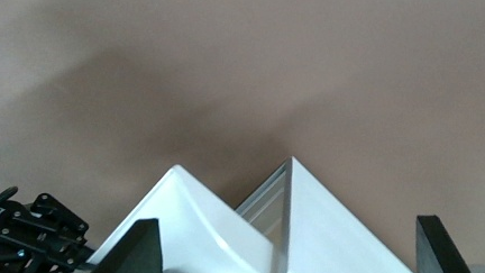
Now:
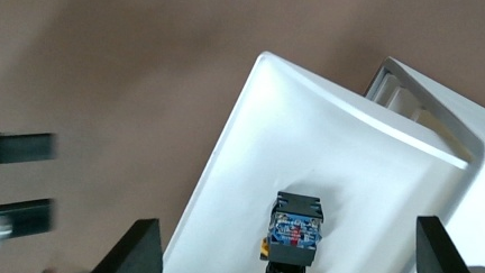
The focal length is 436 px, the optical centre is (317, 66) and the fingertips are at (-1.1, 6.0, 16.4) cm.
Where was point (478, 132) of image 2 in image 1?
[292, 258]
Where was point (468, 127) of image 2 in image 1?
[289, 252]
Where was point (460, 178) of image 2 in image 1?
out of view
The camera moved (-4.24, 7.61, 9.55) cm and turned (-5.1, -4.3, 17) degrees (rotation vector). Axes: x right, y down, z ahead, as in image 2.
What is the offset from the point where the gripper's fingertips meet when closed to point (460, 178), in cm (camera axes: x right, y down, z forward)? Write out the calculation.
In image 1: out of view, so can't triangulate
Depth ≈ 23.4 cm
Right of the camera = (x - centre x) × depth / focal length = (460 - 317) × 23.4 / 436 = 7.7 cm
Down from the camera = (y - centre y) × depth / focal length = (178 - 66) × 23.4 / 436 = 6.0 cm
Offset = (right, down, depth) - fingertips = (7.7, 6.0, 23.4) - (-1.1, 6.0, 16.4) = (8.8, 0.0, 7.0) cm
Between the fingers? no
